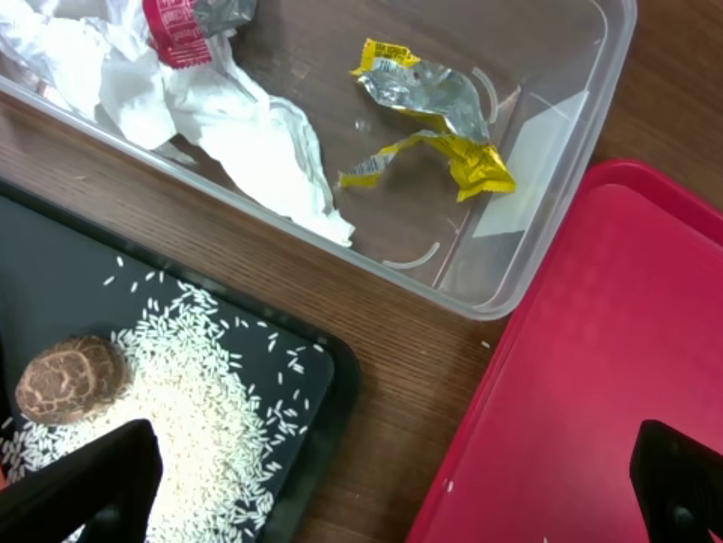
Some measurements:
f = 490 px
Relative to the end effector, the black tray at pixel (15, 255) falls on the left.
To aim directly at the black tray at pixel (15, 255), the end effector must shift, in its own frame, down.
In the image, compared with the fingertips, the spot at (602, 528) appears lower.
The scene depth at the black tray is 25.8 centimetres.
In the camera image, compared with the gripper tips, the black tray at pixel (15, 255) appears higher.
